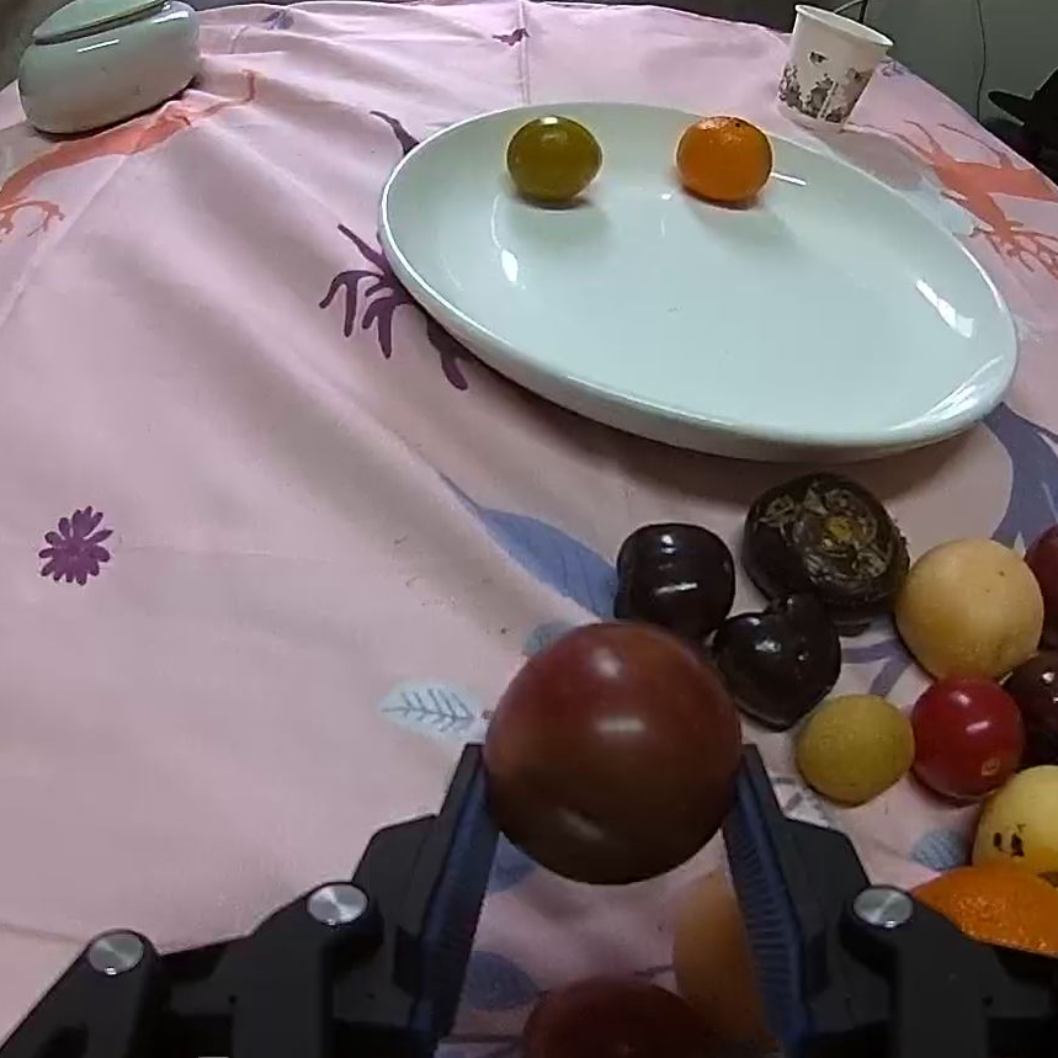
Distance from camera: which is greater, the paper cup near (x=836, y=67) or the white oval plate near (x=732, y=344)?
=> the paper cup
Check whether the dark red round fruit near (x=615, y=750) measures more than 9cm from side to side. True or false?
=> false
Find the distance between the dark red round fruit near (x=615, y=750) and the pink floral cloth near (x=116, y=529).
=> 16.9cm
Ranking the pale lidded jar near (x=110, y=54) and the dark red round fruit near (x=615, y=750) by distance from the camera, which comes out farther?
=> the pale lidded jar
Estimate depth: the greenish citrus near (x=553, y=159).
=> 28.9cm
